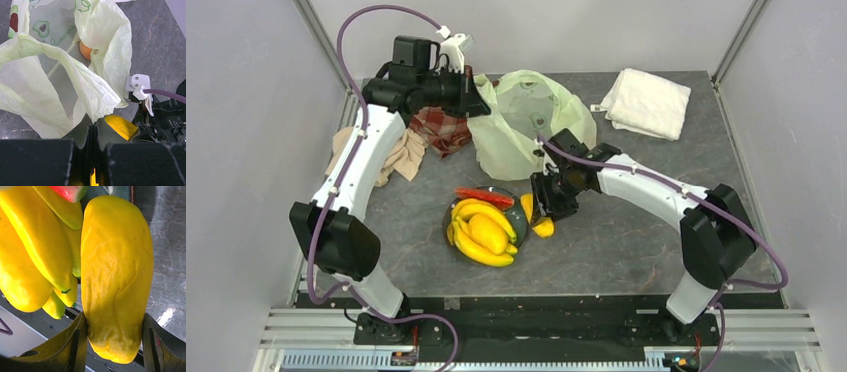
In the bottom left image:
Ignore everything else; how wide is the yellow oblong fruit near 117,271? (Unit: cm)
It's about 4.5 centimetres across.
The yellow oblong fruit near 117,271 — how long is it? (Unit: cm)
11.2 centimetres, roughly.
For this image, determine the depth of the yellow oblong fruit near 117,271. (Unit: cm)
Its depth is about 10.5 centimetres.
